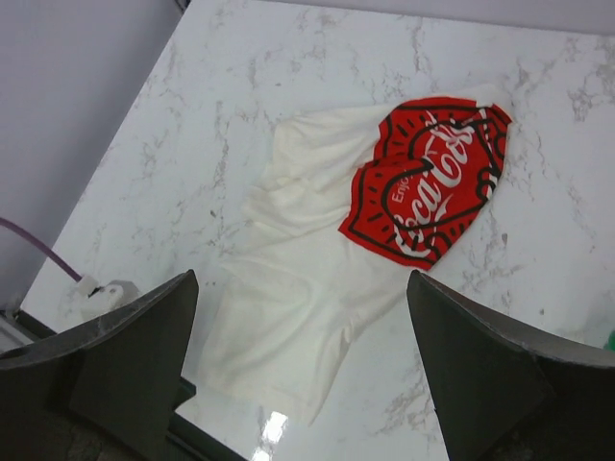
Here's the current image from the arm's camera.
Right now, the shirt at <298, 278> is 38.3 centimeters from the gripper tips.
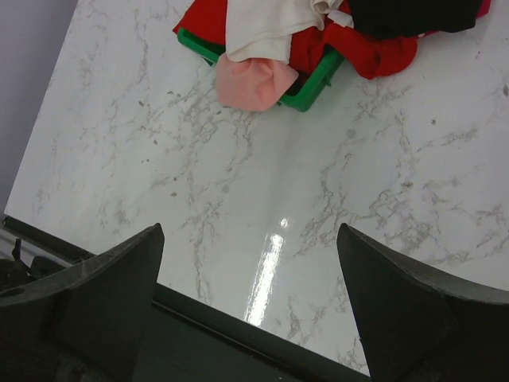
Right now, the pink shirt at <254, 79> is 28.7 centimeters from the gripper tips.
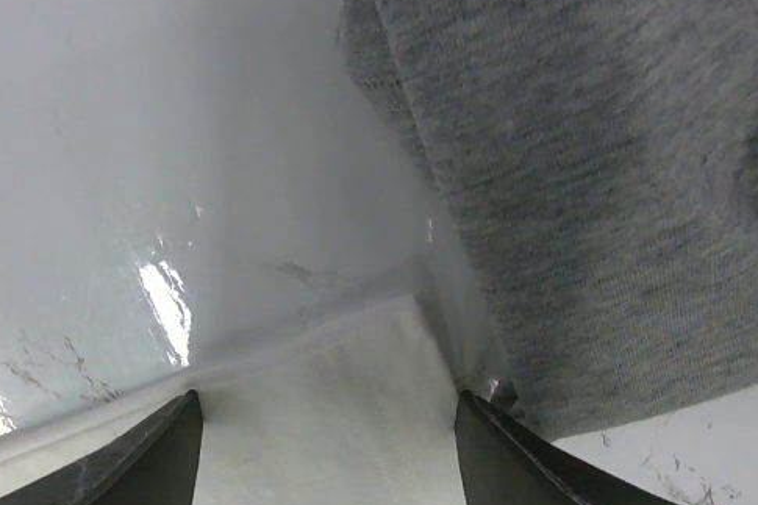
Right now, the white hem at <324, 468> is 2.1 centimeters from the gripper tips.
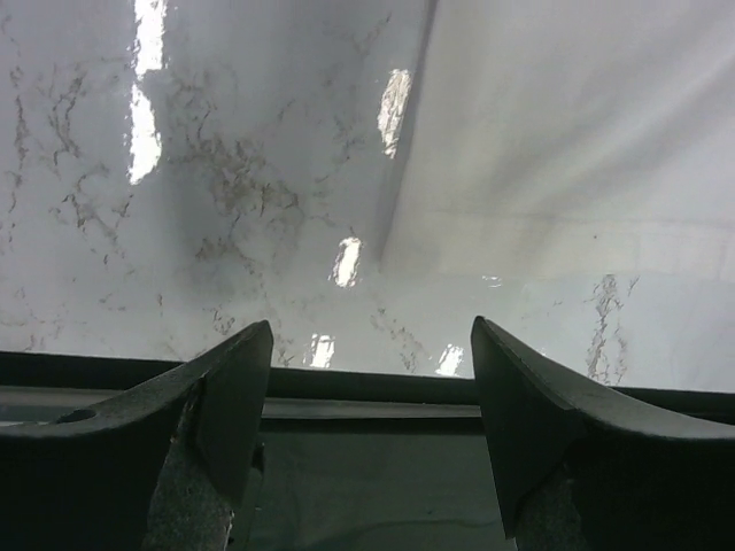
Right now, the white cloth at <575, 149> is 10.0 centimeters from the gripper tips.
